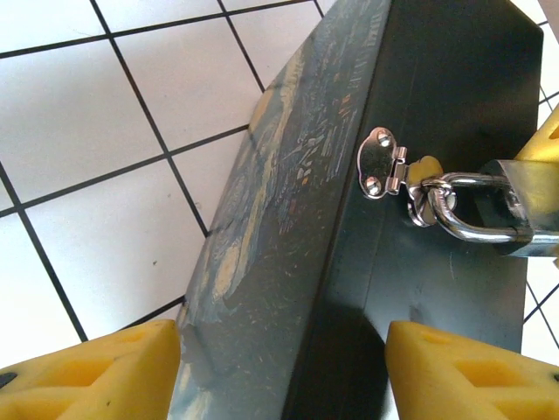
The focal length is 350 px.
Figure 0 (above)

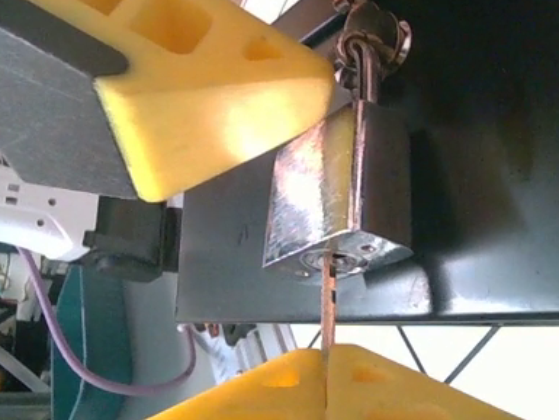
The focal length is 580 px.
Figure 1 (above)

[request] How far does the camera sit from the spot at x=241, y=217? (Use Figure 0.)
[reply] 18.8 cm
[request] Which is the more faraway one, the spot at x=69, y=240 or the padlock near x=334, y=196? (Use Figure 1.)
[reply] the spot at x=69, y=240
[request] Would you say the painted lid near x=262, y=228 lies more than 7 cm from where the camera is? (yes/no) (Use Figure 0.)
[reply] yes
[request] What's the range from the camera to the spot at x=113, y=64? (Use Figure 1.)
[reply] 8.1 cm
